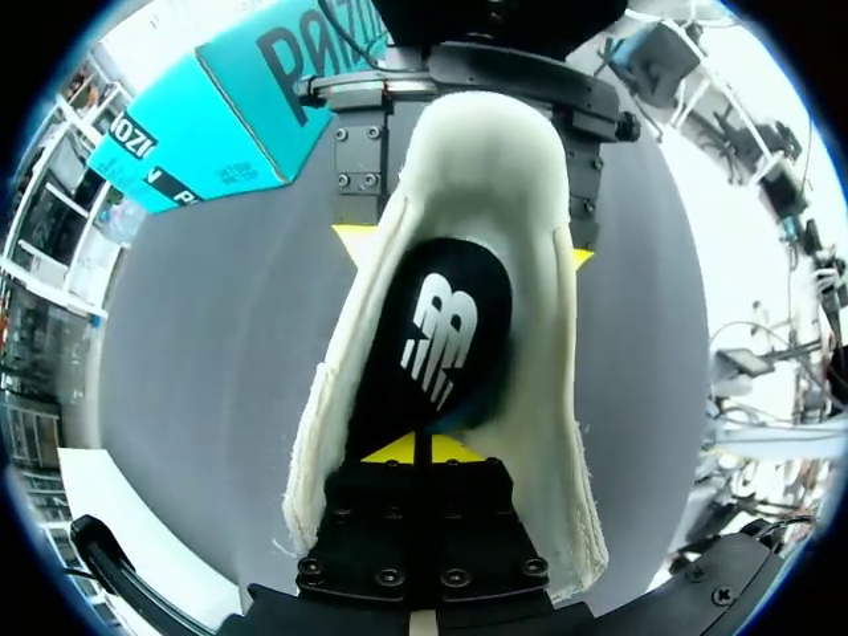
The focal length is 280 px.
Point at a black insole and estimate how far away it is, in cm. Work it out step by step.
Pixel: (443, 330)
Endpoints: (414, 430), (471, 242)
Apparent size = sqrt((471 - 414)^2 + (430 - 242)^2) = 196 px
Physical size: about 7.6 cm
Depth = focal length * physical size / apparent size = 280 * 7.6 / 196 = 10.9 cm
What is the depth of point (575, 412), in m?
0.146
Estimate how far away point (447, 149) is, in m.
0.065
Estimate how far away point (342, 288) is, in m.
0.174
